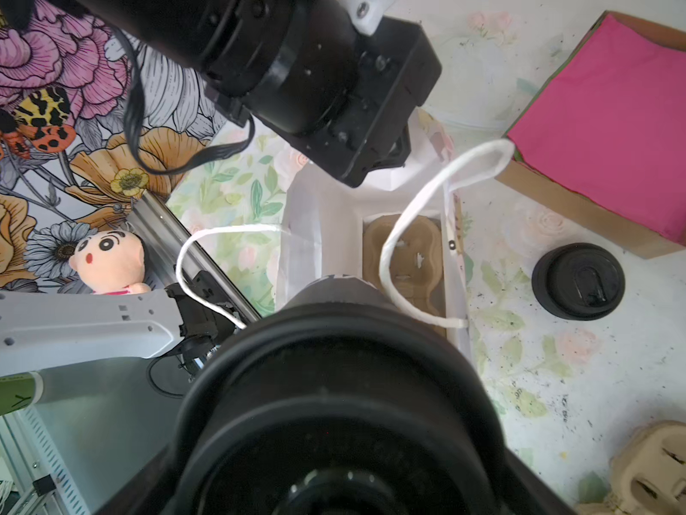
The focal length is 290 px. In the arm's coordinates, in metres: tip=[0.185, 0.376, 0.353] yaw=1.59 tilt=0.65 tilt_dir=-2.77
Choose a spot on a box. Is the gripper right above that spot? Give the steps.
Box: at (524, 179)
Spot straight below the gripper: (396, 340)
Offset right in the picture ≈ 0.171 m
Offset up in the picture ≈ 0.201 m
Picture right, in the arm's axes = (cos(yaw), sin(yaw)) = (cos(1.59), sin(1.59)) = (-0.019, 1.000)
Picture up, in the arm's axes = (-sin(yaw), cos(yaw)) = (-1.000, -0.019)
Move = offset right * picture right + offset up * picture up = 0.171 * (-0.019, 1.000) + 0.201 * (-1.000, -0.019) = (-0.204, 0.167) m
Goal = tip + move = (0.185, 0.376) + (-0.204, 0.167) = (-0.019, 0.543) m
Length of the move = sqrt((-0.204)^2 + 0.167^2) = 0.264 m
Lined up (within 0.02 m)? 0.264 >= 0.02, so no
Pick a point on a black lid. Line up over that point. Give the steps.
Black lid: at (579, 280)
Spot straight below the gripper: (396, 340)
Offset right in the picture ≈ 0.216 m
Offset up in the picture ≈ 0.076 m
Picture right, in the arm's axes = (cos(yaw), sin(yaw)) = (cos(1.59), sin(1.59)) = (-0.019, 1.000)
Picture up, in the arm's axes = (-sin(yaw), cos(yaw)) = (-1.000, -0.019)
Move = offset right * picture right + offset up * picture up = 0.216 * (-0.019, 1.000) + 0.076 * (-1.000, -0.019) = (-0.080, 0.215) m
Goal = tip + move = (0.185, 0.376) + (-0.080, 0.215) = (0.105, 0.591) m
Length of the move = sqrt((-0.080)^2 + 0.215^2) = 0.229 m
Lined up before moving (within 0.02 m)? 0.229 >= 0.02, so no
